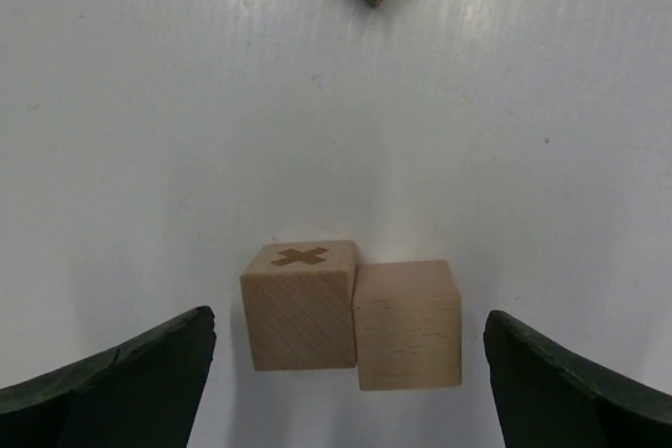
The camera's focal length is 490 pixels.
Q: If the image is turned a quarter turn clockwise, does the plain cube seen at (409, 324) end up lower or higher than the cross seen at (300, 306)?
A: Lower.
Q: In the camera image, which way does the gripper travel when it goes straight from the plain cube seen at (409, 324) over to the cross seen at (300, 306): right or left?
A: Left.
